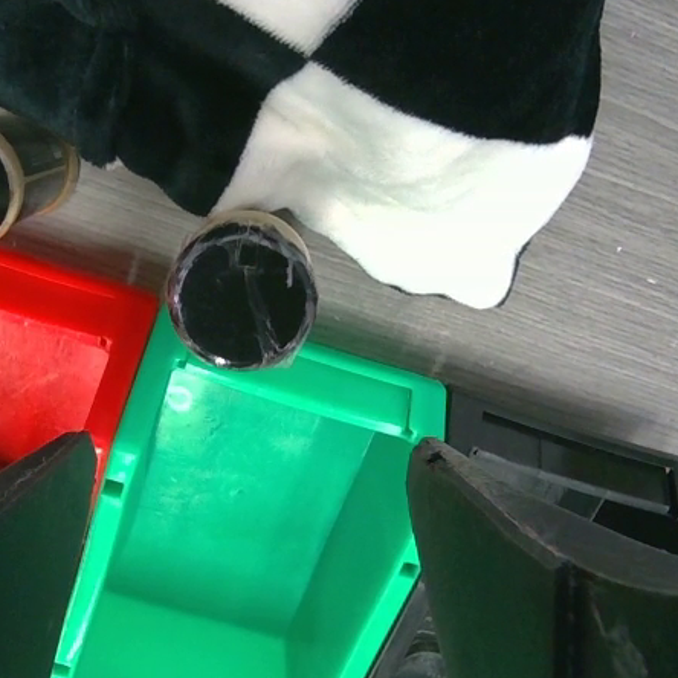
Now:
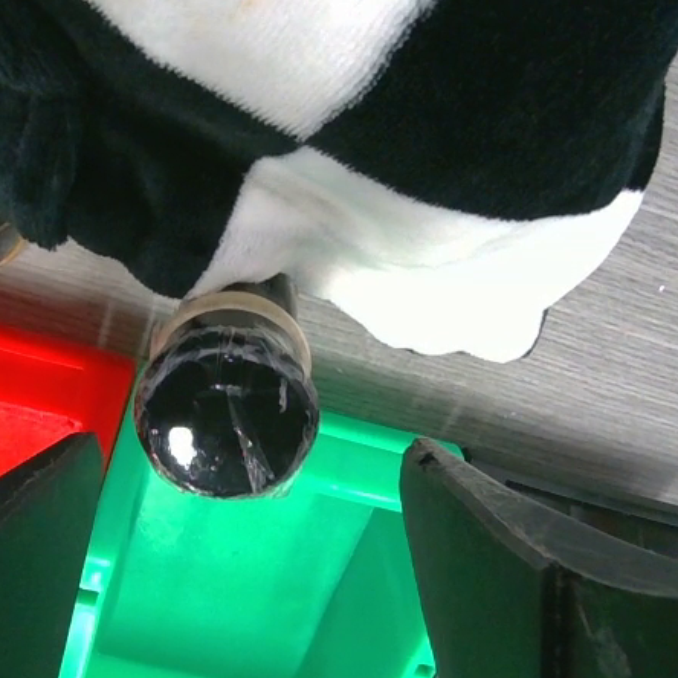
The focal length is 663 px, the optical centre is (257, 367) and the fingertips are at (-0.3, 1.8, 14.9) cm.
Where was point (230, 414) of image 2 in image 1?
[246, 290]
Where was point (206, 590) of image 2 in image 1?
[213, 530]
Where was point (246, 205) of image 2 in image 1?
[262, 127]
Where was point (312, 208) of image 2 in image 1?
[315, 132]
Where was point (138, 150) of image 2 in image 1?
[178, 81]
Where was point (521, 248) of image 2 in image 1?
[488, 178]
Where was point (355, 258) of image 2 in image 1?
[350, 191]
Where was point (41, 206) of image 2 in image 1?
[100, 124]
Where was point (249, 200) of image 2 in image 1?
[265, 124]
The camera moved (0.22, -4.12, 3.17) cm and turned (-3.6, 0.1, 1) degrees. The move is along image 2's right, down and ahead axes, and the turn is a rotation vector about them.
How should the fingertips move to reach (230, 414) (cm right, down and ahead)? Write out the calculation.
In image 1: (246, 290)
Lens distortion: small
With the camera's turn undone = (246, 290) rotated by (3.6, -0.1, -1) degrees = (243, 248)
Shift in y = 248 − 414 = -166 px
Pixels from centre = 248 − 367 = -119 px
Depth = (focal length × move down − pixels from centre × move ahead) / shift = (663 × (-4.12) − (-119) × 3.17) / (-166) = (-2731.56 − (-377.23)) / (-166) = -2354.33 / (-166) = 14.2 cm
Right of the camera = (x − centre x) × depth / focal length = (230 − 257) × 14.2 / 663 = -0.6 cm
Down from the camera = (y − centre y) × depth / focal length = (414 − 367) × 14.2 / 663 = 1.0 cm
From the fingertips = (right, down, depth) − fingertips = (-0.6, 1.0, 14.2) − (-0.3, 1.8, 14.9) = (-0.3, -0.8, -0.7) cm
Between the fingers? maybe
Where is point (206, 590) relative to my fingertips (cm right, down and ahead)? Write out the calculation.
In image 1: (213, 530)
Lens distortion: small
With the camera's turn undone = (213, 530) rotated by (3.6, -0.1, -1) degrees = (215, 487)
Shift in y = 487 − 590 = -103 px
Pixels from centre = 487 − 367 = 120 px
Depth = (focal length × move down − pixels from centre × move ahead) / shift = (663 × (-4.12) − 120 × 3.17) / (-103) = (-2731.56 − 380.4) / (-103) = -3111.96 / (-103) = 30.2 cm
Right of the camera = (x − centre x) × depth / focal length = (206 − 257) × 30.2 / 663 = -2.3 cm
Down from the camera = (y − centre y) × depth / focal length = (590 − 367) × 30.2 / 663 = 10.2 cm
From the fingertips = (right, down, depth) − fingertips = (-2.3, 10.2, 30.2) − (-0.3, 1.8, 14.9) = (-2.0, 8.4, 15.3) cm
Between the fingers? no
